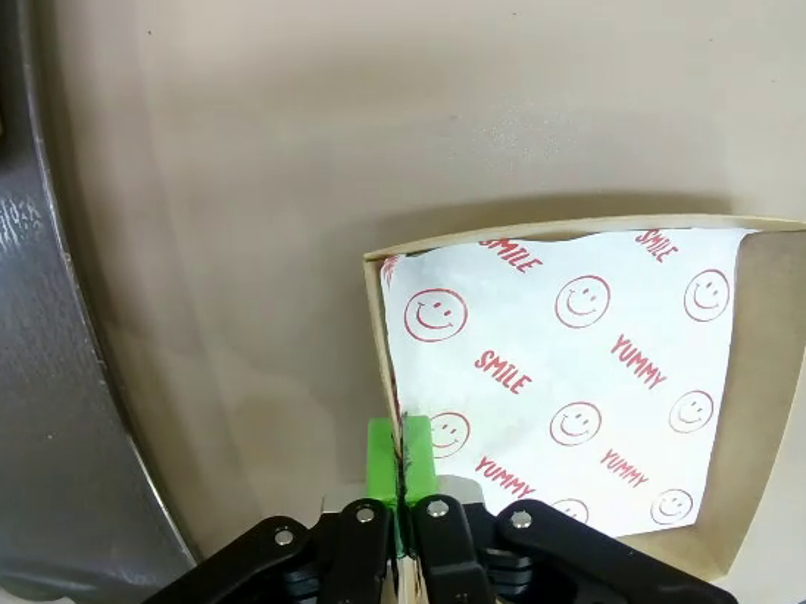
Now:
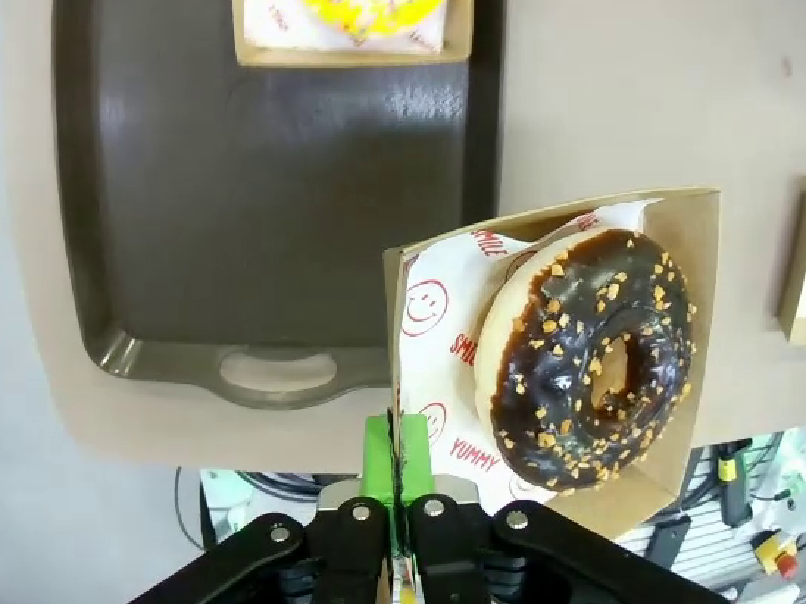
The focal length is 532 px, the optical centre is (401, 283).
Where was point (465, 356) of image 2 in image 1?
moved
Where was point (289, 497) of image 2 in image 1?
out of view
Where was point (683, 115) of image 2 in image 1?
[596, 111]
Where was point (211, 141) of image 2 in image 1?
out of view
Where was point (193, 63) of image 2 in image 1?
out of view
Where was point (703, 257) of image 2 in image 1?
moved
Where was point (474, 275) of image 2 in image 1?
moved
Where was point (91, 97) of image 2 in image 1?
out of view
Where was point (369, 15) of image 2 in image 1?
out of view
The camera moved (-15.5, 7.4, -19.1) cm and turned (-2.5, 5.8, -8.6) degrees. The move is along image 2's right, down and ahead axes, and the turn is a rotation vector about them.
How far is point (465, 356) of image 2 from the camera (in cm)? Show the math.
In image 1: it moved, so can't triangulate
Depth ≈ 16.5 cm
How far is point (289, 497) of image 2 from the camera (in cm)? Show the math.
In image 1: out of view, so can't triangulate
Depth ≈ 55.6 cm
